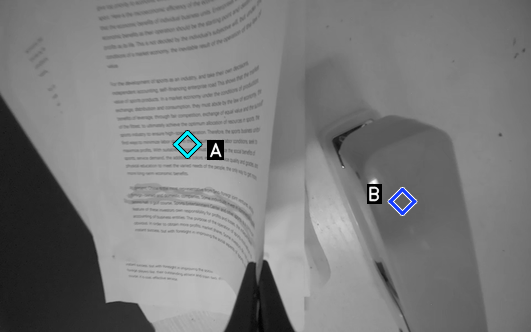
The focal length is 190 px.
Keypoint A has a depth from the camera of one hundred fifty-four millimetres.
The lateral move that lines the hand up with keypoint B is sixty-three millimetres to the right.
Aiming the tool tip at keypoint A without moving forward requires fifty-six millimetres to the left and thirty-three millimetres up.
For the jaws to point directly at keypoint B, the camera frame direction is up.
